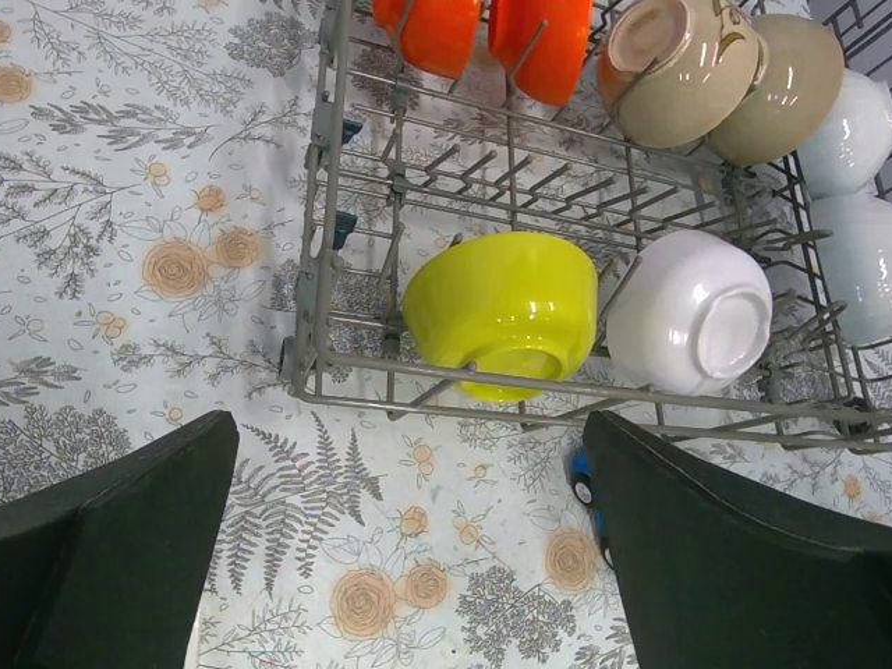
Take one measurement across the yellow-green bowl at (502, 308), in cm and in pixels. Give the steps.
Actual span ≈ 10.1 cm
Edges: (407, 288), (596, 314)
Span in pixels = √((596 - 407)² + (314 - 288)²) = 191 px
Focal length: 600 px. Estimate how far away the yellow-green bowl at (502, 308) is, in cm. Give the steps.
Distance from the camera = focal length · actual span / span in pixels = 600 · 10.1 / 191 = 31.7 cm
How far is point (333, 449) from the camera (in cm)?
38.0
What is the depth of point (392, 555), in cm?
37.3
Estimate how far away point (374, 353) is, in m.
0.407
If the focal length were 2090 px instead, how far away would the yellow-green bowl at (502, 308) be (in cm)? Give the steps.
Distance from the camera = focal length · actual span / span in pixels = 2090 · 10.1 / 191 = 110.5 cm
